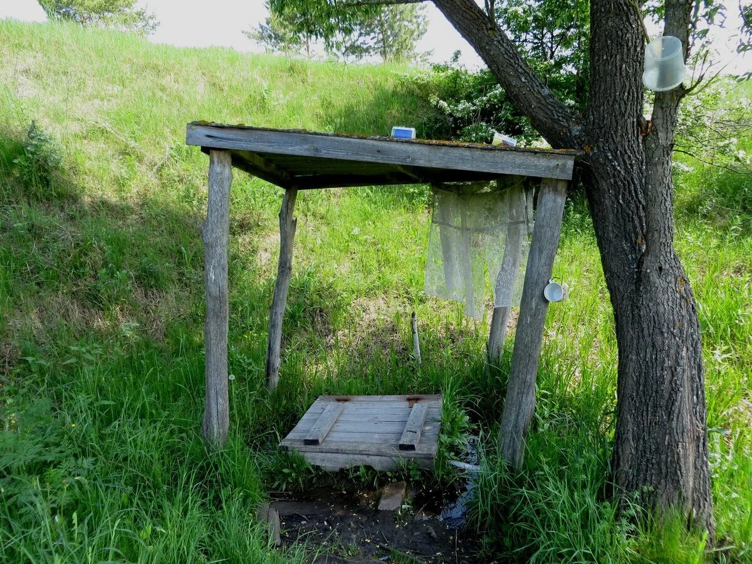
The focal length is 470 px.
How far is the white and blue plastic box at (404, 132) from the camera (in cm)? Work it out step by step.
Edges: (391, 132), (415, 134)
Real size ≈ 16.6 cm
Apparent size = √((415 - 391)² + (134 - 132)²) = 24 px
Distance from the camera = focal length · real size / apparent size = 470 · 16.6 / 24 = 325.1 cm
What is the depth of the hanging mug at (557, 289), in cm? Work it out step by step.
Edges: (543, 291), (568, 291)
Real size ≈ 15.9 cm
Apparent size = 568 - 543 = 25 px
Distance from the camera = focal length · real size / apparent size = 470 · 15.9 / 25 = 298.9 cm
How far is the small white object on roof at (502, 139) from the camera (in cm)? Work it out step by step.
Edges: (493, 138), (516, 145)
Real size ≈ 16.6 cm
Apparent size = √((516 - 493)² + (145 - 138)²) = 24 px
Distance from the camera = focal length · real size / apparent size = 470 · 16.6 / 24 = 325.1 cm
